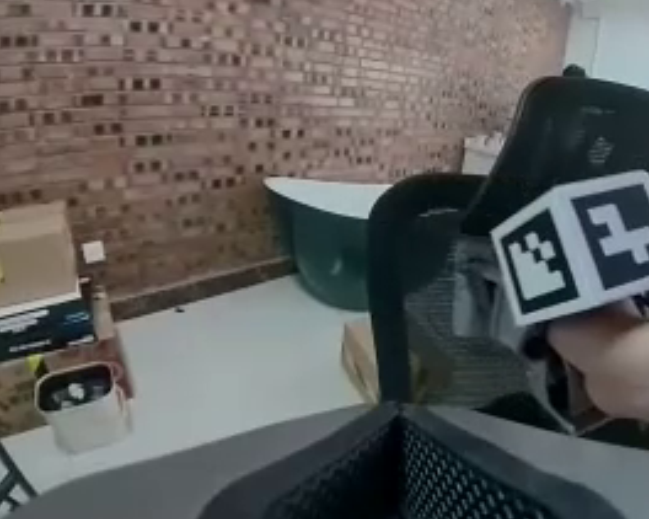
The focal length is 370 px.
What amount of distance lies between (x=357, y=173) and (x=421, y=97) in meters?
0.67

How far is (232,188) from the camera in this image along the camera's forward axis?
176.2 cm

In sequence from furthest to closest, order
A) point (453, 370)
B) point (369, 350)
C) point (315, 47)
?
1. point (315, 47)
2. point (369, 350)
3. point (453, 370)

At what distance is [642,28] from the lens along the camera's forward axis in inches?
84.47

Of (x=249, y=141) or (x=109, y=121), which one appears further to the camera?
(x=249, y=141)

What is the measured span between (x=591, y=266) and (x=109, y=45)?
1635mm

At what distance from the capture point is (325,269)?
5.547 ft

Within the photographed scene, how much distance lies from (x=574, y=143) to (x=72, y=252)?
1431mm

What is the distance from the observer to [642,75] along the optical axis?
2285mm

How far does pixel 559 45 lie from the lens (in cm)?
282.3

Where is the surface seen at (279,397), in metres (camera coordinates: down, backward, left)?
(0.502, -1.362, 0.174)

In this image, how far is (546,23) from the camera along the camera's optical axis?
8.413ft

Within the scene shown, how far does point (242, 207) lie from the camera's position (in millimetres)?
1831

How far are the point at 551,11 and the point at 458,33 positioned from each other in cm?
147.5

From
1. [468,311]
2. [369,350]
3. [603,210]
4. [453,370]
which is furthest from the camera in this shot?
[369,350]

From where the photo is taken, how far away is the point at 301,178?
1945mm

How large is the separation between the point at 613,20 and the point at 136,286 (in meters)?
4.24

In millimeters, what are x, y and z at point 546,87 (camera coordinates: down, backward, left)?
(-139, -244, -178)

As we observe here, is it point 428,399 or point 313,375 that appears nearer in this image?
point 428,399

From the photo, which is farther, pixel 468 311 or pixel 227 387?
pixel 227 387

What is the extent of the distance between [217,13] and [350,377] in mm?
1568

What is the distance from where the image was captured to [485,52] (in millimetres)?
2302

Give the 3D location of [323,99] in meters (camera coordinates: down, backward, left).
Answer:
(-0.818, -1.810, 0.027)
